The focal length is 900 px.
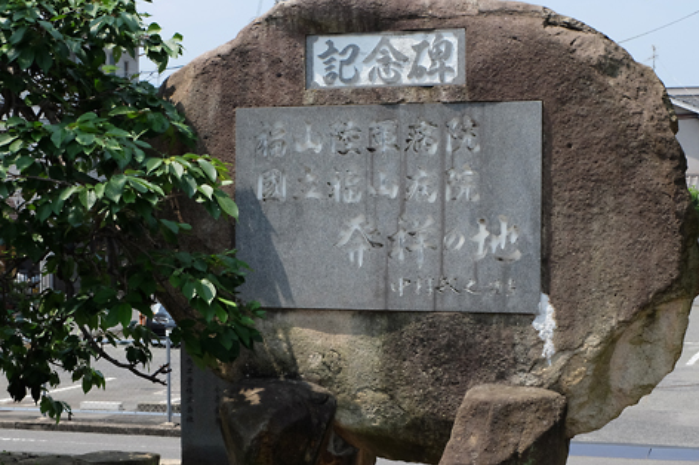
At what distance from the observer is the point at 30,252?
17.5 feet

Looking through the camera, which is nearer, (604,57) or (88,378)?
(604,57)

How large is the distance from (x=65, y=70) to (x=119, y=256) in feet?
4.03

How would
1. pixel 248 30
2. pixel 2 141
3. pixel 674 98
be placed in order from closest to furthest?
pixel 2 141 → pixel 248 30 → pixel 674 98

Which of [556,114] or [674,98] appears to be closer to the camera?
[556,114]

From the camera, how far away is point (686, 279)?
5.40 metres

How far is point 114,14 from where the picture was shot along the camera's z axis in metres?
5.71

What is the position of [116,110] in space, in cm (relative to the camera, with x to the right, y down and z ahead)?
(-143, -75, 558)

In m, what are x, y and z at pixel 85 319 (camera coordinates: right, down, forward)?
(-1.55, 0.51, 5.32)

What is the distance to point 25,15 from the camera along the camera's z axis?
17.2 ft

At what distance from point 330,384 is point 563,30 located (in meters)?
2.69

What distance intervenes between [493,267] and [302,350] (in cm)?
137

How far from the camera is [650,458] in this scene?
9.05m

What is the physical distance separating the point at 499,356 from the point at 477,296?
396 millimetres

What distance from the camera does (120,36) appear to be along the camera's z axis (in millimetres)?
5630

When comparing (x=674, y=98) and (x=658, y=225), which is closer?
(x=658, y=225)

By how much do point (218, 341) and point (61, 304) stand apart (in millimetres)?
1474

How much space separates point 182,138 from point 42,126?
1012mm

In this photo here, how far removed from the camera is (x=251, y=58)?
6.07 meters

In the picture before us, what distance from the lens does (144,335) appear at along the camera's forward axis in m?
6.16

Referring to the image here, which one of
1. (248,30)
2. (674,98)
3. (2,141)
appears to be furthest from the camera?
(674,98)

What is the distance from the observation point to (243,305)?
5818mm

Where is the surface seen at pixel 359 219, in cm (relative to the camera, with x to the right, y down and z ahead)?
(6, -8, 590)
